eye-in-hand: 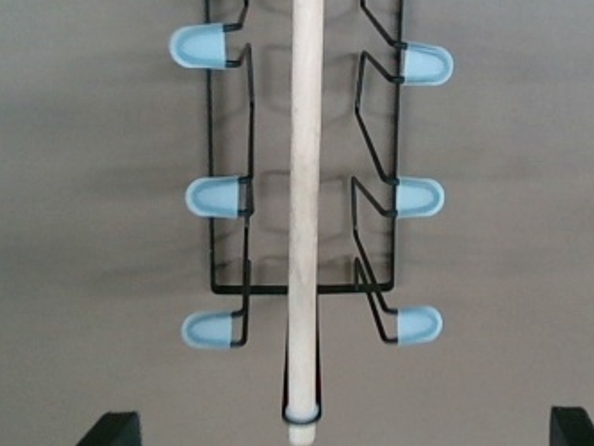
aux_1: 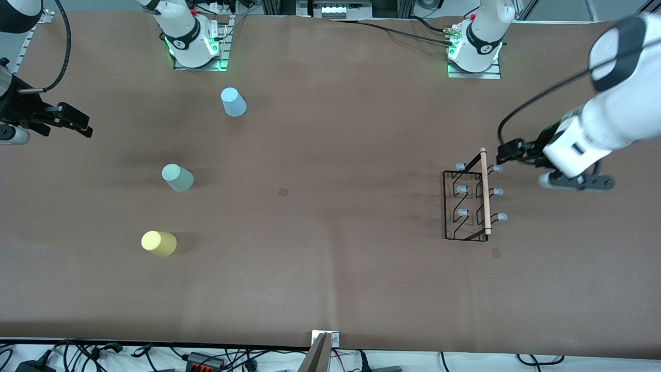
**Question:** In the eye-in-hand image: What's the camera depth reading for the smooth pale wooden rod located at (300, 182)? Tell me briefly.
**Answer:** About 12.4 inches.

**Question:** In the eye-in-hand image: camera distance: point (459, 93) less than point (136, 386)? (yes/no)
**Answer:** Yes

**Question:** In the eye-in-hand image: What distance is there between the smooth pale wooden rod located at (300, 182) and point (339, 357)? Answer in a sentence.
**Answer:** The distance is about 10.0 inches.

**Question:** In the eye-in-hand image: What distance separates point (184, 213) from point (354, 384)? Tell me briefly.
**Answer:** Around 7.3 inches, point to point.

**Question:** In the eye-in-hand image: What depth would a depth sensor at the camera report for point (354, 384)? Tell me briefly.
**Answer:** Roughly 21.4 inches.

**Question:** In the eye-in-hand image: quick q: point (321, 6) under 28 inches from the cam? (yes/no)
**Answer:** Yes

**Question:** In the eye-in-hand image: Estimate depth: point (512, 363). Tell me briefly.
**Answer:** Maybe 21.2 inches.

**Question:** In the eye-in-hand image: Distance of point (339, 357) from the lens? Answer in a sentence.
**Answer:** The camera is 21.2 inches from point (339, 357).

